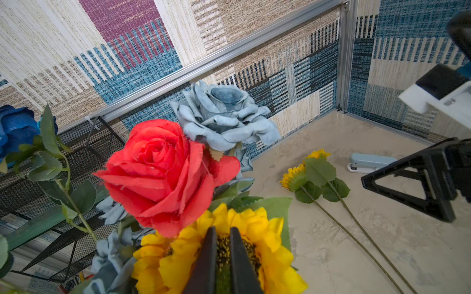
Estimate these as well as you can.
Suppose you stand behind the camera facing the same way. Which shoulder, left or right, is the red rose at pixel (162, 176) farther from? Right.
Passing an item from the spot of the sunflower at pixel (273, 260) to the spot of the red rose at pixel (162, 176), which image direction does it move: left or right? Left.
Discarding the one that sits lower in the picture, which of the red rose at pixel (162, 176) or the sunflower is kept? The red rose.
